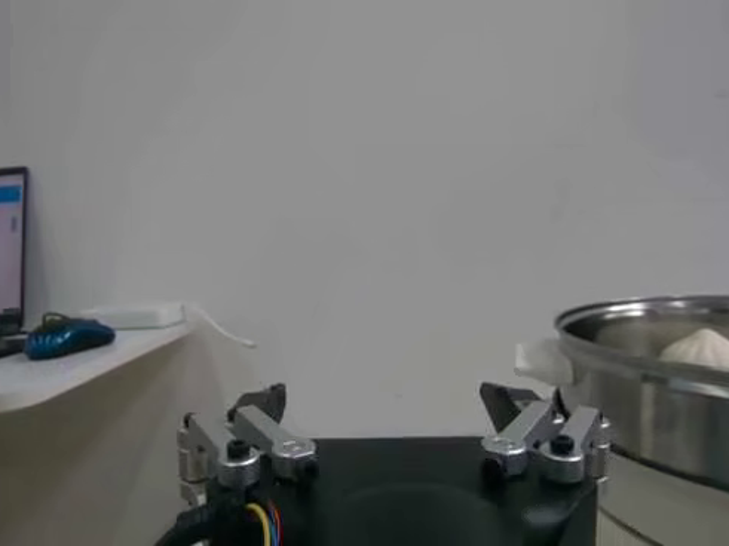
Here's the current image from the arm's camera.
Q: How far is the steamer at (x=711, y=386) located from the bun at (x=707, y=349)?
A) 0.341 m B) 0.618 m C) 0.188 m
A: C)
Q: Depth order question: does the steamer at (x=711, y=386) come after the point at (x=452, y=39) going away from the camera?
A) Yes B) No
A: B)
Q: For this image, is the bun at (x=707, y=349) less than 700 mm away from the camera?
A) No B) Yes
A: B)
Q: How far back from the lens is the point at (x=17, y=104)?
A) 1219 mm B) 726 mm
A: B)
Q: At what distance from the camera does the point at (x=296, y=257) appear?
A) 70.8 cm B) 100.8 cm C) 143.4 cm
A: A)
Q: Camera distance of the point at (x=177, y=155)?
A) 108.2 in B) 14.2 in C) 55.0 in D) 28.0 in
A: D)
